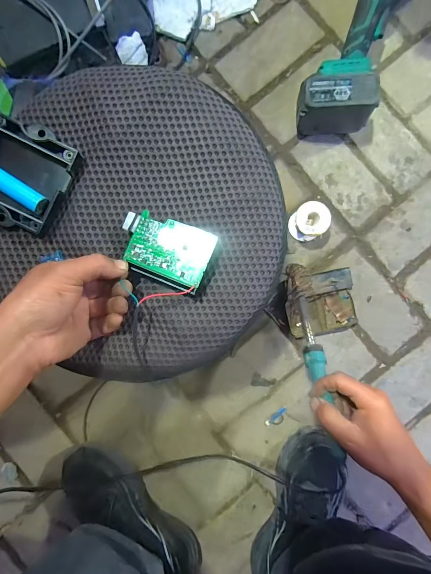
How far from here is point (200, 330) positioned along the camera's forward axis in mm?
286

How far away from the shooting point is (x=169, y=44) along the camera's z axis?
516 millimetres

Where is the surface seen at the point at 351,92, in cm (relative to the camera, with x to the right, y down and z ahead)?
(19.8, -28.5, 43.2)

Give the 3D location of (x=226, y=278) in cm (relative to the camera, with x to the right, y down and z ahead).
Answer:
(1.1, -0.9, 28.8)

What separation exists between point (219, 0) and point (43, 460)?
2.814 ft

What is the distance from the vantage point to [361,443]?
11.72 inches

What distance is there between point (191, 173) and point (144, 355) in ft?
0.61

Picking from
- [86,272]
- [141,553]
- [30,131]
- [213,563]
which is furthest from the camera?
[213,563]

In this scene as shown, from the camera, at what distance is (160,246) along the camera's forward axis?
0.28 metres

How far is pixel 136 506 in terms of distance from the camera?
437 millimetres

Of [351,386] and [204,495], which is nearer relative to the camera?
[351,386]

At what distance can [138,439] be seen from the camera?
502mm

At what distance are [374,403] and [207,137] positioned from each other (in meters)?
0.32

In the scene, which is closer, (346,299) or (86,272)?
(86,272)

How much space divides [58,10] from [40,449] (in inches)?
28.13

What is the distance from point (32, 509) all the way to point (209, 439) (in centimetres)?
32.7

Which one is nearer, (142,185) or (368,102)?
(142,185)

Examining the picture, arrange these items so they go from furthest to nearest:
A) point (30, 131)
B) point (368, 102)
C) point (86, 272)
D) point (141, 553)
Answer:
point (368, 102) → point (141, 553) → point (30, 131) → point (86, 272)

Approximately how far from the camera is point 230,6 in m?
0.51

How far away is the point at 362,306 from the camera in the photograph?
1.663 feet

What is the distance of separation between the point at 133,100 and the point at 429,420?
0.65 m

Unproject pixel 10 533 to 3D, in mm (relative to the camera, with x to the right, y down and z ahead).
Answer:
(-350, 422, 493)

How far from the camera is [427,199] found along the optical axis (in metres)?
0.51
